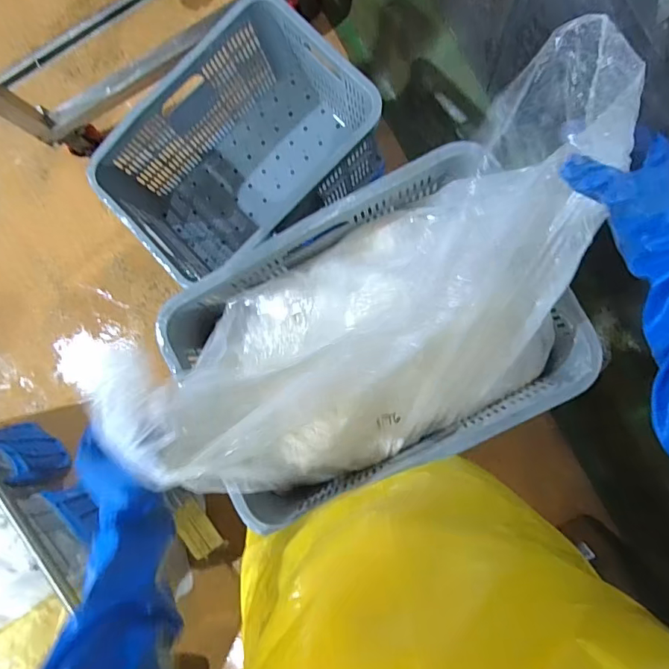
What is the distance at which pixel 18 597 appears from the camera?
2.869 feet

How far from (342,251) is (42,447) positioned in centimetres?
74.1

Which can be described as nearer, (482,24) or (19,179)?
(482,24)

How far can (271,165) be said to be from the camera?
4.094 ft

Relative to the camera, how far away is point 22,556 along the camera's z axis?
88.4 cm

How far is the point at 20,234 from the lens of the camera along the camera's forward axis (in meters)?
1.67

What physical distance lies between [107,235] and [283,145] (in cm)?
71.7

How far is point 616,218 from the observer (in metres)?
0.46

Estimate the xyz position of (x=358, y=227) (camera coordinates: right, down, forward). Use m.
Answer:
(0.037, -0.165, 0.739)

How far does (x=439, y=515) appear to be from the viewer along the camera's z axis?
0.39 m

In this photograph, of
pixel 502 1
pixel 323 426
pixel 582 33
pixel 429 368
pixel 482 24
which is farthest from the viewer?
pixel 482 24

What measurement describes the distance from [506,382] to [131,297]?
4.193 feet

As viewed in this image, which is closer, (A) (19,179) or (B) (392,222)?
(B) (392,222)

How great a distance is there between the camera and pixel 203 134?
3.914 feet

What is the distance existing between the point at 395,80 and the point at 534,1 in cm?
66.3

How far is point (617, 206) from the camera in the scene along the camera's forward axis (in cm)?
44.9

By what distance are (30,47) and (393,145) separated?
139.4cm

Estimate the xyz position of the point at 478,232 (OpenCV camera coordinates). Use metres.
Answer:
(0.163, -0.115, 0.537)

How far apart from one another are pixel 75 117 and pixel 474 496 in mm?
1568

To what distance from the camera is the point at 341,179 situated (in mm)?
1060

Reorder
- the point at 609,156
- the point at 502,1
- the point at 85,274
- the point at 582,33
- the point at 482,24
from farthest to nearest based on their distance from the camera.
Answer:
the point at 85,274 > the point at 482,24 > the point at 502,1 > the point at 609,156 > the point at 582,33

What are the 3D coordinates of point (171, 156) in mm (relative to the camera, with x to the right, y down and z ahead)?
(-394, -432, 1164)
